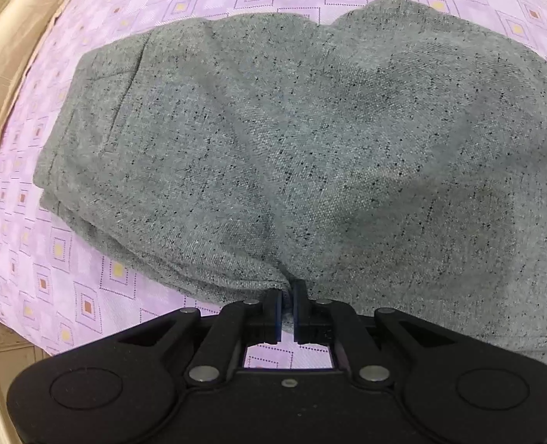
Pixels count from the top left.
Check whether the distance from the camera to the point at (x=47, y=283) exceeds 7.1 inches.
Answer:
yes
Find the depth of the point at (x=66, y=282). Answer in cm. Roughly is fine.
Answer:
approximately 25 centimeters
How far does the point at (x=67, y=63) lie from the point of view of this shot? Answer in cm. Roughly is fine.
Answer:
approximately 29 centimeters
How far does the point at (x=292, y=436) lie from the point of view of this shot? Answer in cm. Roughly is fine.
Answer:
approximately 4 centimeters
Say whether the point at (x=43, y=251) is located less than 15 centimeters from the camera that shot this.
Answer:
no
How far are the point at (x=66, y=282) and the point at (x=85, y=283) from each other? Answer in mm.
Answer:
approximately 37 millimeters
